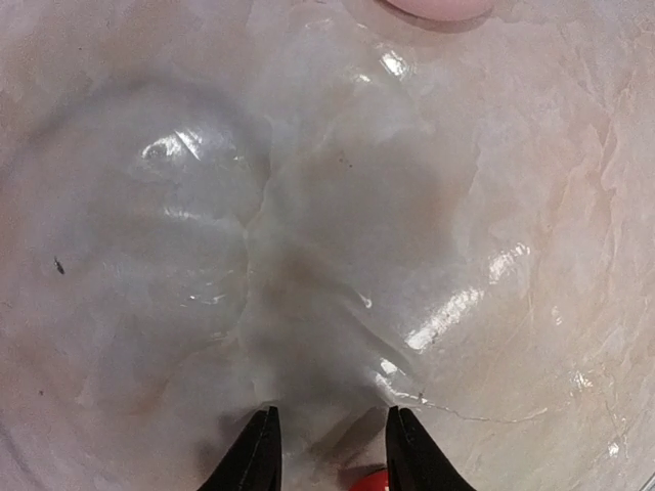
[INFO] distance from camera to the spot at pixel (374, 330) (metres): 0.098
[INFO] the spot at pixel (322, 91) depth (metres): 0.091
[INFO] Euclidean the spot at pixel (510, 126)–the spot at pixel (85, 227) (metres): 0.130
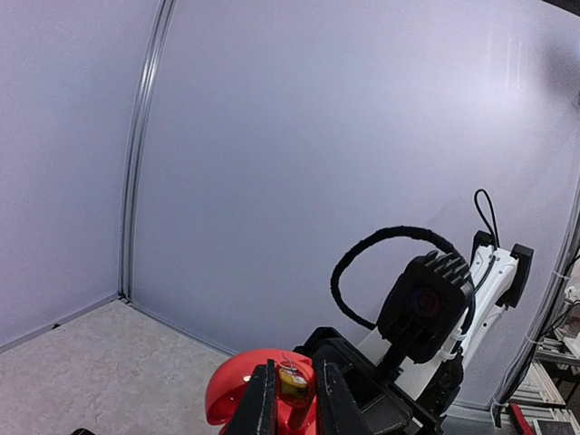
[INFO] distance from camera to the spot at pixel (28, 198) (metres): 0.491
[INFO] the spot at pixel (415, 392) depth (metres): 0.160
[INFO] Euclidean the spot at pixel (167, 282)–the spot at pixel (311, 207) (metres): 0.433
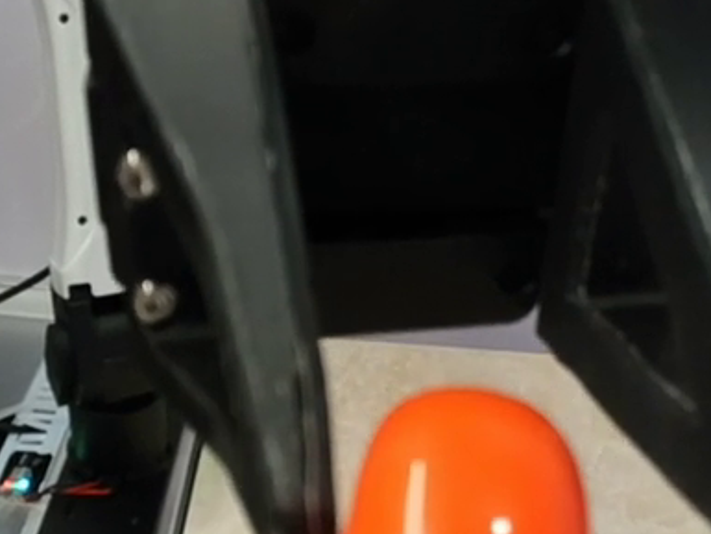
[INFO] distance from camera to the spot at pixel (47, 446) (metres): 0.633
[INFO] the spot at pixel (120, 398) depth (metres): 0.556
[INFO] Euclidean the spot at pixel (453, 355)–the spot at pixel (401, 499) (metres): 0.692
